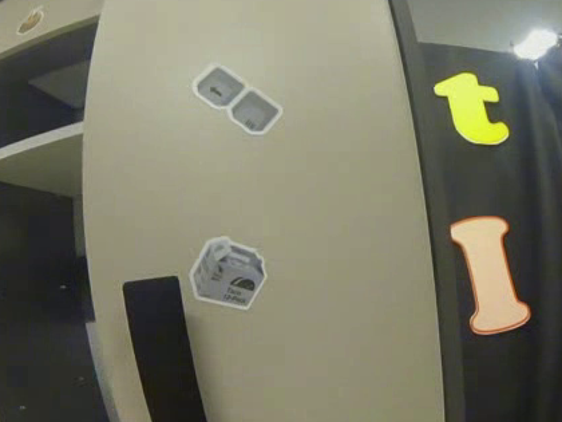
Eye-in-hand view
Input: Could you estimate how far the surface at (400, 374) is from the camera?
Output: About 30.5 cm.
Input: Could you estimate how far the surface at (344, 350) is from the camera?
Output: About 31.1 cm.
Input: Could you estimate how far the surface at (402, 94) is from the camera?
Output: About 33.6 cm.
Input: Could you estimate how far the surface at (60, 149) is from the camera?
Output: About 39.5 cm.
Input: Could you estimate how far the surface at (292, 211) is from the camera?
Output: About 32.8 cm.
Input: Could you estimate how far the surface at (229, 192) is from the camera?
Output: About 33.2 cm.
